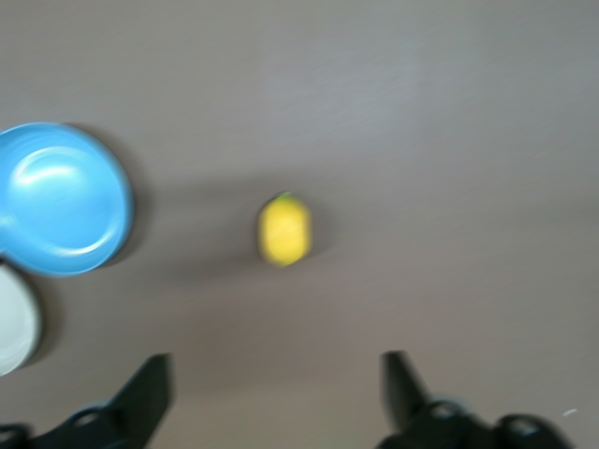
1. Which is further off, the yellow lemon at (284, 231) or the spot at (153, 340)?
spot at (153, 340)
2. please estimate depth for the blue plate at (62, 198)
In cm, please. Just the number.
47.7
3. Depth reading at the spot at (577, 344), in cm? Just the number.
54.5
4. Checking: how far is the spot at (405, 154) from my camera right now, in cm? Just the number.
47.7
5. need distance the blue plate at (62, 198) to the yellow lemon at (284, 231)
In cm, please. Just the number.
30.2
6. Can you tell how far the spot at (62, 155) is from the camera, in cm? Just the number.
46.3
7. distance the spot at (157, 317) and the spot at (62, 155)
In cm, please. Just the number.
25.4
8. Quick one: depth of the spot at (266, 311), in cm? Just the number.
52.7
